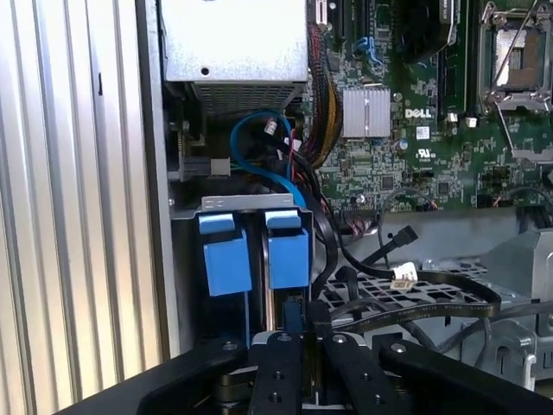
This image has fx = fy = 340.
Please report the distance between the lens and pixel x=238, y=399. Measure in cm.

10.1 centimetres

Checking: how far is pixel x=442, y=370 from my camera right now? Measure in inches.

3.8 inches

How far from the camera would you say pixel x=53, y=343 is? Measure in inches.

12.1 inches

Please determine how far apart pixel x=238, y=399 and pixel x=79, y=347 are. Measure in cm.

27.9 centimetres

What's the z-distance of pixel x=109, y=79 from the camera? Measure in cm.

29.3 centimetres

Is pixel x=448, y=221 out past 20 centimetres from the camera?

Yes

